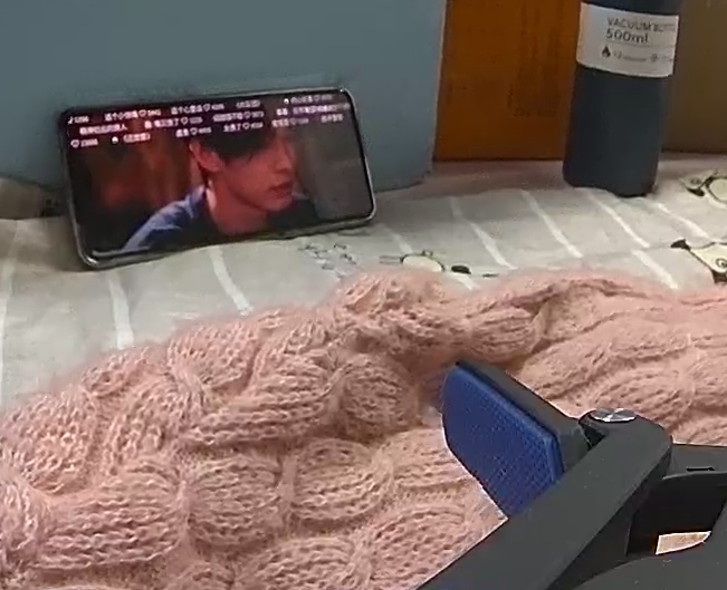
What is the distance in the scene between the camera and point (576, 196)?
0.508 m

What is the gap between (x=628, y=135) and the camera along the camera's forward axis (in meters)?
0.512

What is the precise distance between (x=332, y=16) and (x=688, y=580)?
1.328ft

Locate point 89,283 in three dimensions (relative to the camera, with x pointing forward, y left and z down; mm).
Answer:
(332, 113, -3)

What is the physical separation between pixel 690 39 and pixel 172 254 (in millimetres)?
450

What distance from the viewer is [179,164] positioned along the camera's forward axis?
1.282ft

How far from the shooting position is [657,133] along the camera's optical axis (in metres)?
0.520

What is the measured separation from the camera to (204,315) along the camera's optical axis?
0.317 metres

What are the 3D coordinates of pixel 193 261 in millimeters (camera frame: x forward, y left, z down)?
(370, 77, -15)

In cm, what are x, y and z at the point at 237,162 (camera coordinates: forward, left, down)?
(40.8, 6.3, -6.6)

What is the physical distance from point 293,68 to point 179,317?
177 millimetres

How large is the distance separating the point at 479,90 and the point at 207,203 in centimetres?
23.8

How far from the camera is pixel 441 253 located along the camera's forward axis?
41.0cm

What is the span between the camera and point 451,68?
53.9cm

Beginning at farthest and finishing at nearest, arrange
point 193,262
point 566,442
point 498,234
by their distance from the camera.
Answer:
1. point 498,234
2. point 193,262
3. point 566,442

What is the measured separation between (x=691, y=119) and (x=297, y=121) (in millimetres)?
367

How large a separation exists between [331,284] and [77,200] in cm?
12.2

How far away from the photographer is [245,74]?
414mm

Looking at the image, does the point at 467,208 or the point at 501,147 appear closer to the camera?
the point at 467,208

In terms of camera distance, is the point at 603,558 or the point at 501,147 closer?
the point at 603,558

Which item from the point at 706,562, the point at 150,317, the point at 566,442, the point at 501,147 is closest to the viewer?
the point at 706,562

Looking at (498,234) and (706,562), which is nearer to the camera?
(706,562)

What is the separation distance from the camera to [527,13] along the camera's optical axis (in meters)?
0.541
